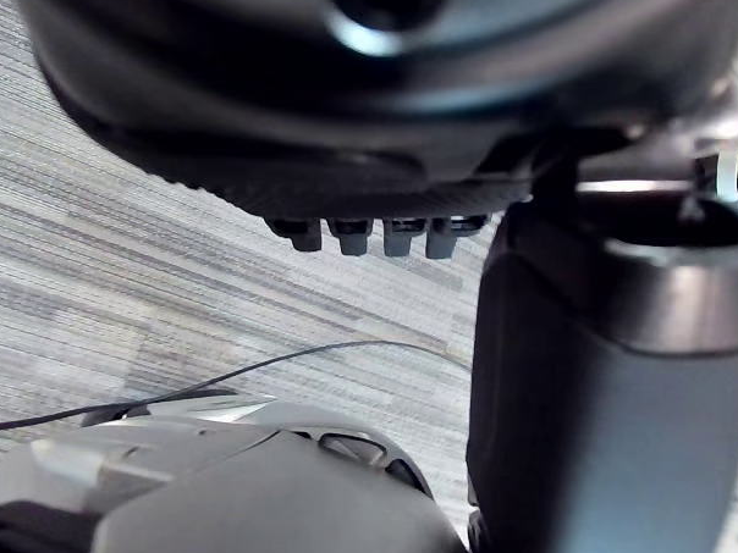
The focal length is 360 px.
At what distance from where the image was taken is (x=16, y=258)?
0.491m

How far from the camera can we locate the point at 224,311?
0.561 meters

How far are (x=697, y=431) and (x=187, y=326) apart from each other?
0.592 meters

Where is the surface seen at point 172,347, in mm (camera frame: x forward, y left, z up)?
(534, 286, -104)

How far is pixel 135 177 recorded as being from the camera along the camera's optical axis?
0.544 meters

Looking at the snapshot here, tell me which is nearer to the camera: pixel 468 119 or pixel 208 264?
pixel 468 119

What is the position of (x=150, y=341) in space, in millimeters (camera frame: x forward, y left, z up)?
(527, 313, -94)

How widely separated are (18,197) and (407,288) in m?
0.583

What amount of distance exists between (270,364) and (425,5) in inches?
23.09

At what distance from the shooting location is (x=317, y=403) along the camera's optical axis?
598mm

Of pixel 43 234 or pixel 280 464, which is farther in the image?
pixel 43 234

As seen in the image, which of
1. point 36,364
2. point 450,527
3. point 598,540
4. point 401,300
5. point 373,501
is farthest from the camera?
point 401,300

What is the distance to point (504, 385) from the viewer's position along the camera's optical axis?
49 mm

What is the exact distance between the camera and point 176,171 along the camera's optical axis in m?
0.061

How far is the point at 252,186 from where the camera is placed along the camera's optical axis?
65 mm

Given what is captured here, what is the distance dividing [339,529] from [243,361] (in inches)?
20.69

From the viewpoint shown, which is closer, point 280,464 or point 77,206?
point 280,464

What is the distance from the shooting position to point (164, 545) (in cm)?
6.1

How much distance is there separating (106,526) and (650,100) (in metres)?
0.103

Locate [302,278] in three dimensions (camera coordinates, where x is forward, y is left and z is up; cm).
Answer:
(60.7, 11.1, -0.5)

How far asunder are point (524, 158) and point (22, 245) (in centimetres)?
65.6

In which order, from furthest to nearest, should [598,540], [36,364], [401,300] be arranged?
[401,300] → [36,364] → [598,540]

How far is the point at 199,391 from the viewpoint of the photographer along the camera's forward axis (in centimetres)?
53.7
